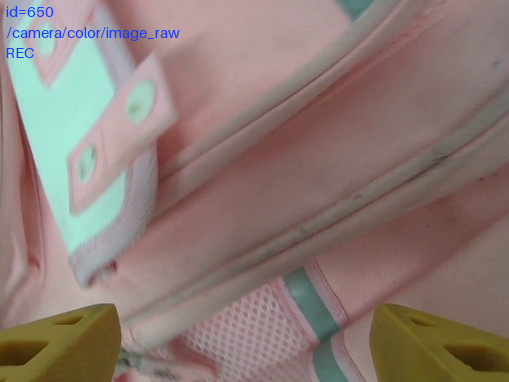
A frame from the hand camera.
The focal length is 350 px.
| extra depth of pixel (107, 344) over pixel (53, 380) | 23 millimetres |
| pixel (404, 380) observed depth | 77 millimetres |
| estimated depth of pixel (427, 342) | 71 millimetres |
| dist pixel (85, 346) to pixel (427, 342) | 72 millimetres |
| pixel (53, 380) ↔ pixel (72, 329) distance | 12 millimetres |
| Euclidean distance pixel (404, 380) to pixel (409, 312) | 15 millimetres |
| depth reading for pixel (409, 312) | 85 millimetres |
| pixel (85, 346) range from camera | 75 millimetres |
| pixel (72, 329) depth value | 74 millimetres |
